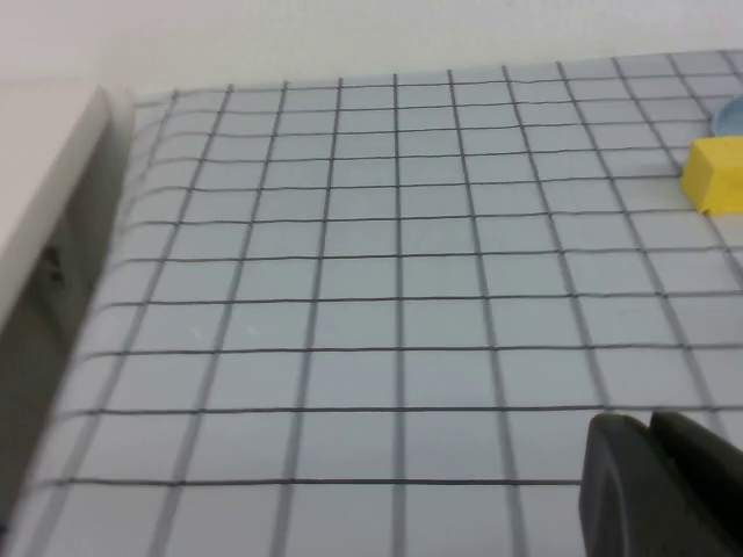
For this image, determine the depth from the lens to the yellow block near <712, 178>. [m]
0.431 meters

